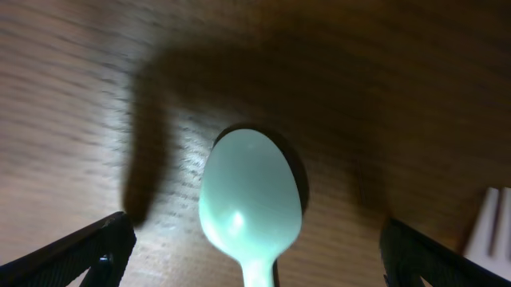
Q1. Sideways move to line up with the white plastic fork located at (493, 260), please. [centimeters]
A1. 9 right

